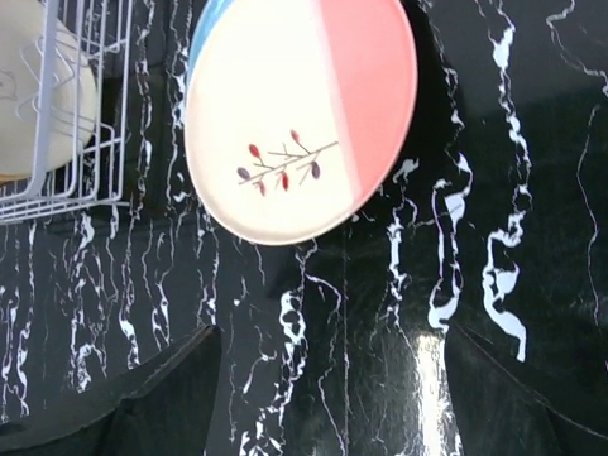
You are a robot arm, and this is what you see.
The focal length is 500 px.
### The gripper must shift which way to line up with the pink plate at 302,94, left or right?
Left, I think.

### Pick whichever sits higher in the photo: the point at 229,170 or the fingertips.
The point at 229,170 is higher in the photo.

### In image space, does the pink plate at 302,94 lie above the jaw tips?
Yes.

